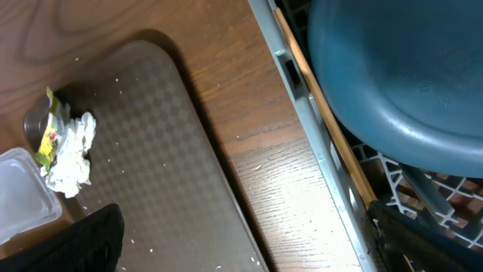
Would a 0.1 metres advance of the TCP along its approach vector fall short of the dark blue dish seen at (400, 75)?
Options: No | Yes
No
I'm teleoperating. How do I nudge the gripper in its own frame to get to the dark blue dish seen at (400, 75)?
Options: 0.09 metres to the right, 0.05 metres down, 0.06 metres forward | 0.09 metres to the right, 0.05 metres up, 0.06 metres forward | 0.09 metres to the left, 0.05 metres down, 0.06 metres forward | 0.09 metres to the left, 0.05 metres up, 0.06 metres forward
0.09 metres to the right, 0.05 metres up, 0.06 metres forward
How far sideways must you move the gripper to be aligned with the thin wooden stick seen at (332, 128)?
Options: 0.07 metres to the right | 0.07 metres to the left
0.07 metres to the right
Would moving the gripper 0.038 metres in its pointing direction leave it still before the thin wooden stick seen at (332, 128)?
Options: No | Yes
Yes
